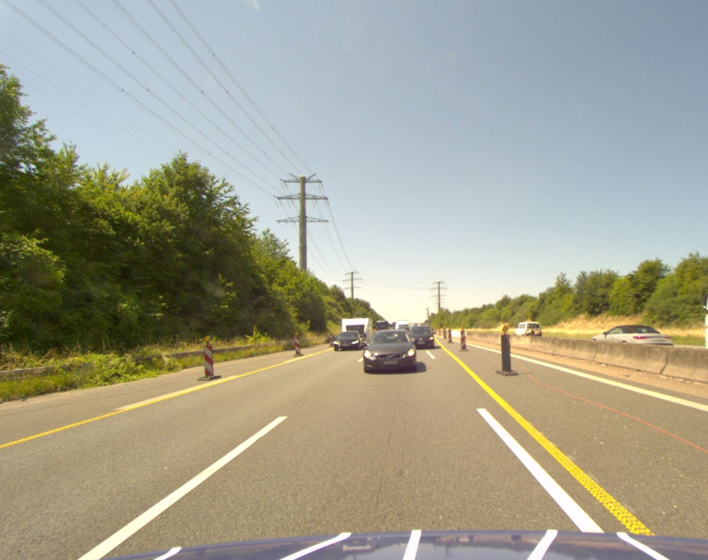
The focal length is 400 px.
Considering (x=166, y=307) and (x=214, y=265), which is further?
(x=214, y=265)

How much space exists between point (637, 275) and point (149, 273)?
5528cm

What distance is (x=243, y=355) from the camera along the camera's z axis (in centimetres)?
2583

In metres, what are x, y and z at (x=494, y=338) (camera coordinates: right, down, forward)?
(11.36, 4.63, 30.30)

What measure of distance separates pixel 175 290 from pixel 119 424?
23015mm

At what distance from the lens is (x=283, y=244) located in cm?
5682

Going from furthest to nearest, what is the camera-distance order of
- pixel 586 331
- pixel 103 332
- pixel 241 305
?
pixel 586 331 > pixel 241 305 > pixel 103 332

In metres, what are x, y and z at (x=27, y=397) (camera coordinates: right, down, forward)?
(-8.81, 3.33, 12.32)

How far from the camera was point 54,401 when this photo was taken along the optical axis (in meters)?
12.2

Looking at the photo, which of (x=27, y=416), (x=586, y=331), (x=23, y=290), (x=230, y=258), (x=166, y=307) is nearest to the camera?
(x=27, y=416)

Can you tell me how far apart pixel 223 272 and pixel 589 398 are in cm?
3285

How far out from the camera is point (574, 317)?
6603 cm

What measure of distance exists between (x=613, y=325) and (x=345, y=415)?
180ft

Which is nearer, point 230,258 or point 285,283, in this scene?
point 230,258

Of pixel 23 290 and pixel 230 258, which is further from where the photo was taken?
pixel 230 258

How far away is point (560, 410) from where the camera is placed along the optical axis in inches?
266

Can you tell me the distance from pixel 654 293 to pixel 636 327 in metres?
8.12

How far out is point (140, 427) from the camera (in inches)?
314

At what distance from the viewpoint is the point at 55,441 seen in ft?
23.8

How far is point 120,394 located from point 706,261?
2027 inches

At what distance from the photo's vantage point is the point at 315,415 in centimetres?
763

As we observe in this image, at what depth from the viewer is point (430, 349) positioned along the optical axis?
26.3 meters

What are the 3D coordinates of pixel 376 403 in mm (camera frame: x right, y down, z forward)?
(520, 2664, 8390)
